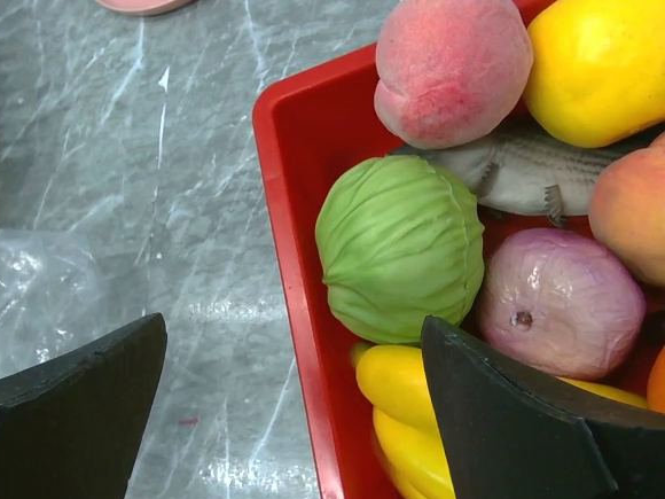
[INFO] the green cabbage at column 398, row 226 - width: 0.08 meters.
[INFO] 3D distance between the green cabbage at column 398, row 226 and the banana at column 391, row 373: 0.07 meters.
